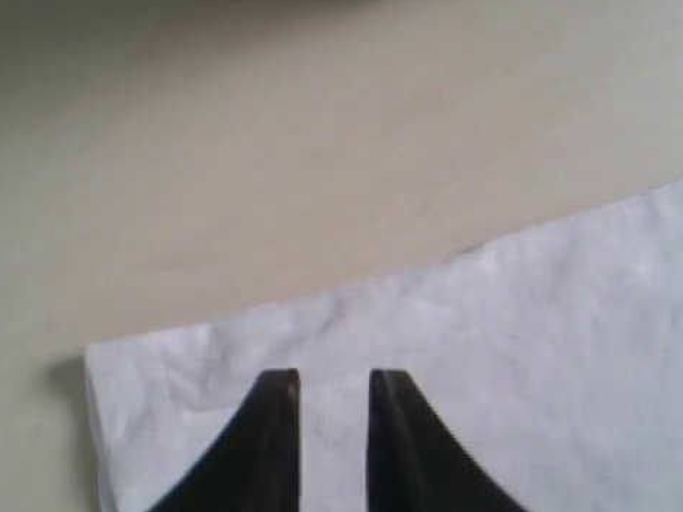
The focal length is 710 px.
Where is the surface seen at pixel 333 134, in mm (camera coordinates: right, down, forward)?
(-3, -40, 232)

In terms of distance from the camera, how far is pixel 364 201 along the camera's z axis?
0.754 feet

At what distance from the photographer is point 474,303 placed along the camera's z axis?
0.228 metres

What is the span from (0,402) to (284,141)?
116mm

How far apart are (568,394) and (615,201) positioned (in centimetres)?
6.5

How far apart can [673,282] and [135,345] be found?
170mm

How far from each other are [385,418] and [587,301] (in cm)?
15.1

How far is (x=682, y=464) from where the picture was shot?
0.740ft

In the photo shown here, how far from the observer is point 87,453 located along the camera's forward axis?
215mm

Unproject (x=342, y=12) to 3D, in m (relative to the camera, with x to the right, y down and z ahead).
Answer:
(0.000, -0.081, 0.237)

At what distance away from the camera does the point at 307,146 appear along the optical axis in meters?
0.231

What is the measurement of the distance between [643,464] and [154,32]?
0.670 feet

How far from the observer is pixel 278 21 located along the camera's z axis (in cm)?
23.4

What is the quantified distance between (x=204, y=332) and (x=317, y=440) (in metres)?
0.047

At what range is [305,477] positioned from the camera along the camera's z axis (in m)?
0.217

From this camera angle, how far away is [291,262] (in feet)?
0.739

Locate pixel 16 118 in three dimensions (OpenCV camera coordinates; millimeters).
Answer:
(-101, -43, 223)

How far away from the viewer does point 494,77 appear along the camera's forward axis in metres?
0.240
